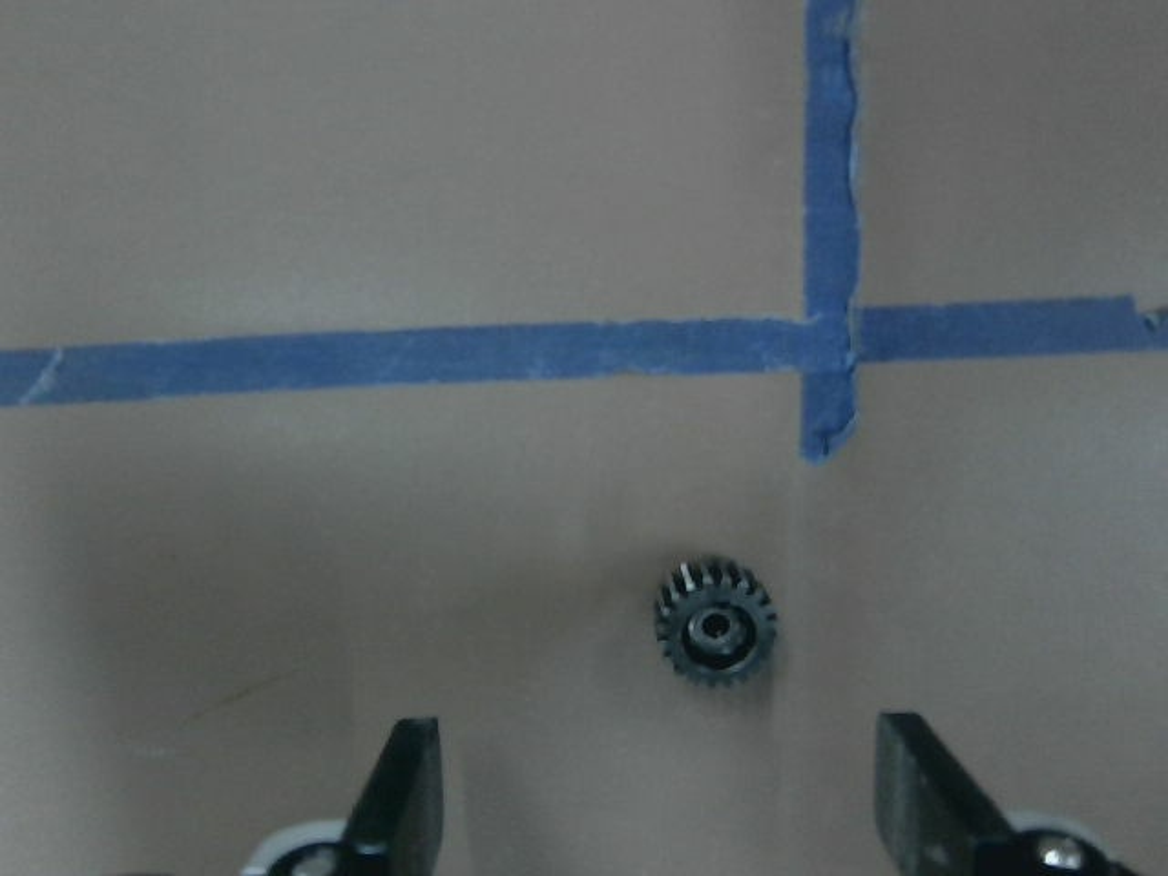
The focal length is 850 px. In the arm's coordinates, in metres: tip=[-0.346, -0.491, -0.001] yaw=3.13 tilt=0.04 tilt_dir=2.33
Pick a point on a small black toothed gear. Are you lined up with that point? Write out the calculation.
Small black toothed gear: at (716, 612)
Spot straight below the gripper: (652, 732)
Error right in the image ≈ 0.012 m
Error up in the image ≈ 0.026 m
Image right, in the arm's axes = (cos(yaw), sin(yaw)) = (cos(3.13), sin(3.13)) = (-1.000, 0.012)
Image up, in the arm's axes = (-sin(yaw), cos(yaw)) = (-0.012, -1.000)
Move = error right × image right + error up × image up = 0.012 × (-1.000, 0.012) + 0.026 × (-0.012, -1.000) = (-0.012, -0.026) m
Goal = tip + move = (-0.346, -0.491) + (-0.012, -0.026) = (-0.358, -0.517) m
Distance to move = √((-0.012)² + (-0.026)²) = 0.029 m
Lined up (within 0.02 m)? 0.029 ≥ 0.02, so no
